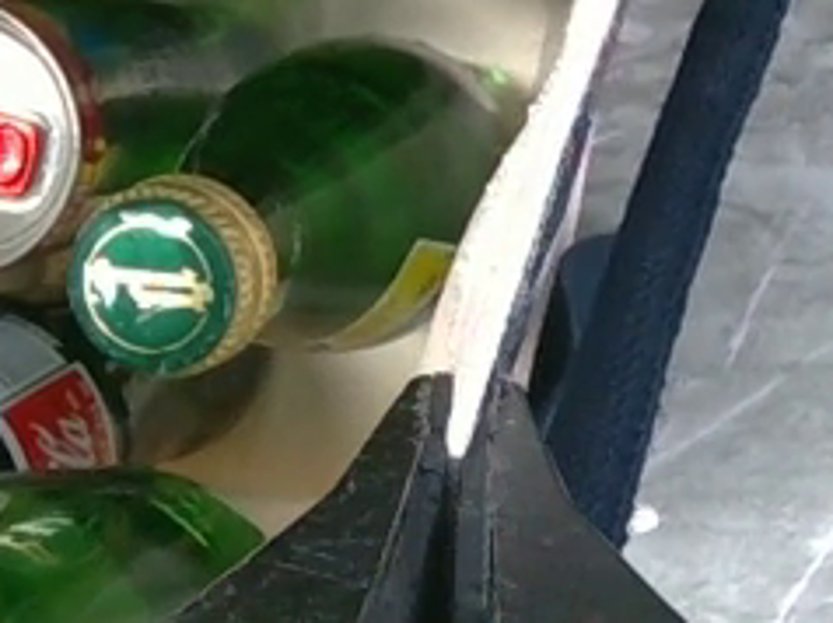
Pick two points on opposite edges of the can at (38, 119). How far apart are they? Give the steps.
True size ≈ 4.6 cm
Opposite edges: (38, 1), (38, 253)
Size in pixels = 253 - 1 = 252 px
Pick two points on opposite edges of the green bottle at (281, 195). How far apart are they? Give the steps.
True size ≈ 5.5 cm
Opposite edges: (211, 118), (404, 330)
Size in pixels = sqrt((404 - 211)^2 + (330 - 118)^2) = 287 px
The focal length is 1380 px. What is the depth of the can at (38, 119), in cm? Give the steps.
Distance = focal length * true size / size in pixels = 1380 * 4.6 / 252 = 25.2 cm
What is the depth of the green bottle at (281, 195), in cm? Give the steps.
Distance = focal length * true size / size in pixels = 1380 * 5.5 / 287 = 26.4 cm
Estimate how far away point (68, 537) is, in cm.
19.6
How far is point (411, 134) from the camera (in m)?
0.277
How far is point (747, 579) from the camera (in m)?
0.382
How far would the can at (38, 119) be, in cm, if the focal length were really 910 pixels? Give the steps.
Distance = focal length * true size / size in pixels = 910 * 4.6 / 252 = 16.6 cm
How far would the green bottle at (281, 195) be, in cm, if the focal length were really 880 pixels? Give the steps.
Distance = focal length * true size / size in pixels = 880 * 5.5 / 287 = 16.9 cm
